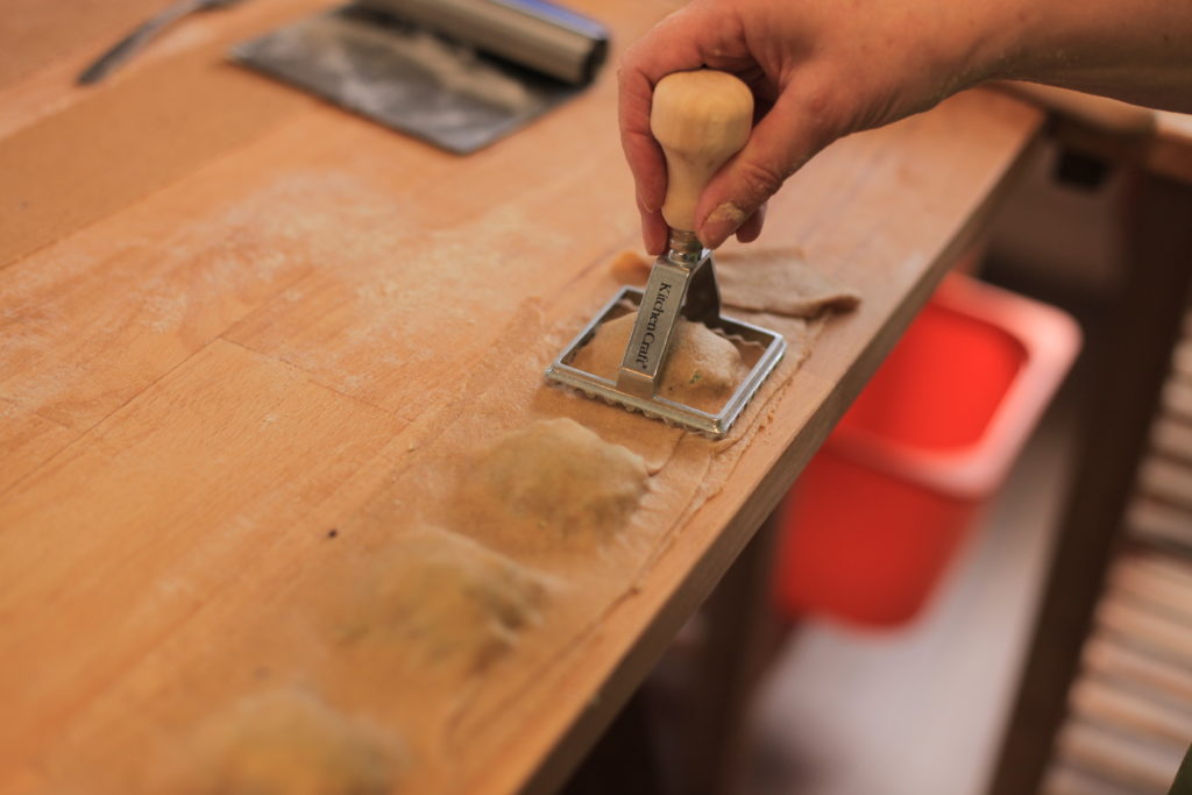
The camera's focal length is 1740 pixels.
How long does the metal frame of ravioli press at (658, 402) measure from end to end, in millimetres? about 70 millimetres
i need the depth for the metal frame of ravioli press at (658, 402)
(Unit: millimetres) about 551 millimetres
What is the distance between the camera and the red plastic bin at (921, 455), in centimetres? about 90.2 centimetres
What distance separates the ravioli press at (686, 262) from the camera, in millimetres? about 556 millimetres
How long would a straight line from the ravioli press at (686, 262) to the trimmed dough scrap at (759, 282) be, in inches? about 2.4 inches
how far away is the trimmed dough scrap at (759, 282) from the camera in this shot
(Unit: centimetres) about 61.0 centimetres
